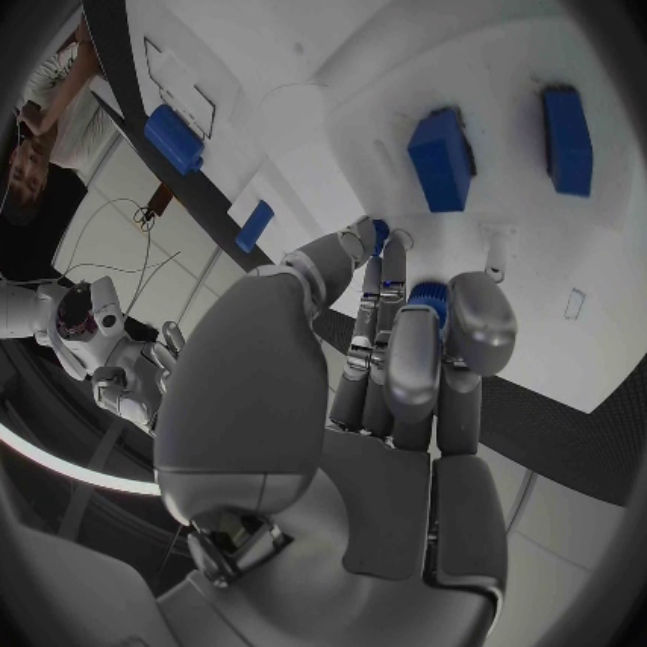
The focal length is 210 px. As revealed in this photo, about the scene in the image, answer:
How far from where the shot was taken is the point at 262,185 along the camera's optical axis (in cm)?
14.3

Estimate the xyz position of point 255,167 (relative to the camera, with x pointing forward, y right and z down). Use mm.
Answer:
(151, -59, -106)

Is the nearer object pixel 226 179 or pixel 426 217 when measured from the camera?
pixel 426 217

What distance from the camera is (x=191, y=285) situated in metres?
1.707

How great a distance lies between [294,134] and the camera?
0.097 metres

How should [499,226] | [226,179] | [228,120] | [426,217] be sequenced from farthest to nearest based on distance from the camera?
[226,179] > [228,120] > [426,217] > [499,226]

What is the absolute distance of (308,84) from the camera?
0.067 m

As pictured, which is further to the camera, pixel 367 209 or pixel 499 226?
pixel 367 209

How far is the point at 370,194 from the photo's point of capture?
0.098 meters

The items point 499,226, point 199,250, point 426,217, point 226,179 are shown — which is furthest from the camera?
point 199,250

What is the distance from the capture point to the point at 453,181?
1.82 inches

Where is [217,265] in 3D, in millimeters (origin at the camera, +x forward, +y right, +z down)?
(1857, -1053, -450)

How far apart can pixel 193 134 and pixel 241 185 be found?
0.070m

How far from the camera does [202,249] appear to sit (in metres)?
1.661

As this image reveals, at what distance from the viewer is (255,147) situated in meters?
0.128

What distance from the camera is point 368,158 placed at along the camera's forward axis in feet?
0.259

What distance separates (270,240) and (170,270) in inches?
71.97

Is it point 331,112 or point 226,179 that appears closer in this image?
point 331,112

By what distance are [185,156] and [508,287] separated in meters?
0.268

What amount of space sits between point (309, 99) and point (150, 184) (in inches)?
68.96

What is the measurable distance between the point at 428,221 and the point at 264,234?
0.598 ft

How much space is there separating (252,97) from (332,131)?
0.059m

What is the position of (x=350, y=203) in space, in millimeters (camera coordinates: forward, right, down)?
(119, 17, -60)
